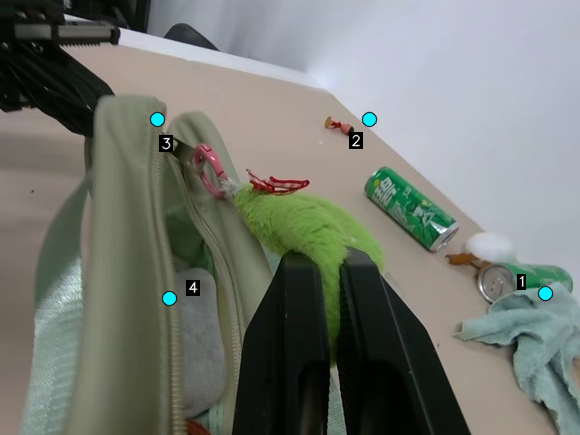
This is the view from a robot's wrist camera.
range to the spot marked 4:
4.1 in
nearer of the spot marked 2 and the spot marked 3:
the spot marked 3
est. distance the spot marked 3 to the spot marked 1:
19.2 in
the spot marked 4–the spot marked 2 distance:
32.4 in
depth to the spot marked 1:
17.1 in
